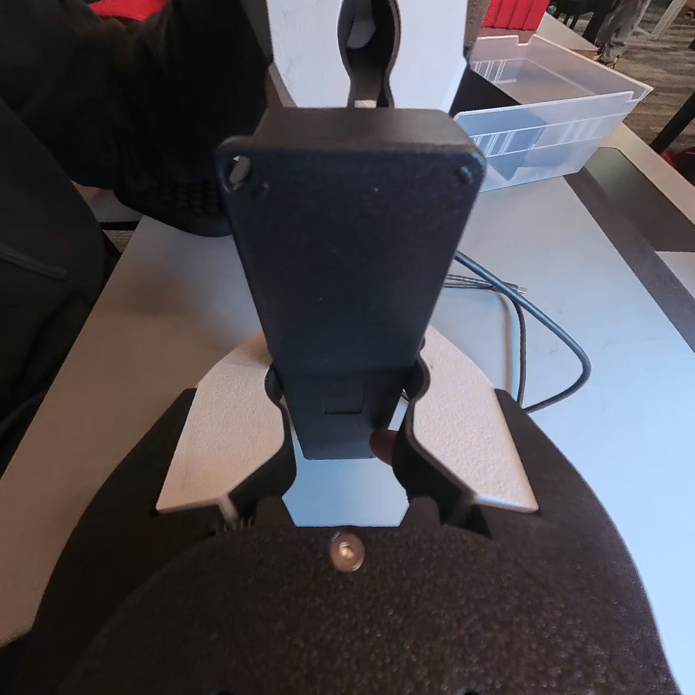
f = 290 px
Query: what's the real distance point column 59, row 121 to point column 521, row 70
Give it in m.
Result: The distance is about 0.626m.
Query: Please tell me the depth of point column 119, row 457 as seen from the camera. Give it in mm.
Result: The depth is 201mm.
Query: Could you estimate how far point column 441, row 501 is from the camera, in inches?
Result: It's 2.6in away.
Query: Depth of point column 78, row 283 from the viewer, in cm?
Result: Roughly 26.1cm from the viewpoint.
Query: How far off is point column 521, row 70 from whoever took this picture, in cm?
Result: Roughly 47.0cm from the viewpoint.
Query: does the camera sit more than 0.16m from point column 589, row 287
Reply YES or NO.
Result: YES
